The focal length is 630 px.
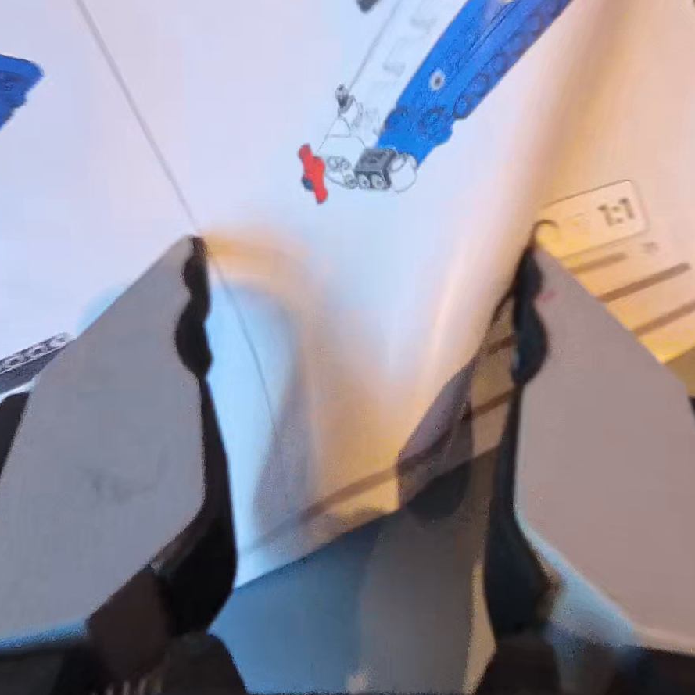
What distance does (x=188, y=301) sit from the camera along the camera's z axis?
0.111 metres

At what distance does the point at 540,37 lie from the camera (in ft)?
0.477

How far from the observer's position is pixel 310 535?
0.501 feet

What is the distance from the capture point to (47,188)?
149 millimetres

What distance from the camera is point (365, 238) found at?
0.491 ft

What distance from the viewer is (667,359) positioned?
151 mm

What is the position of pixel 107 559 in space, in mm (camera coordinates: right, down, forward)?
(-26, 23, 71)

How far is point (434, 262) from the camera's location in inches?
5.88

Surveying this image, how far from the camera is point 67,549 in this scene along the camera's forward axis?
72 mm

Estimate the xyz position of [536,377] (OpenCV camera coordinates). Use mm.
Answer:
(28, 4, 94)

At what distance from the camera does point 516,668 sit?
60 mm
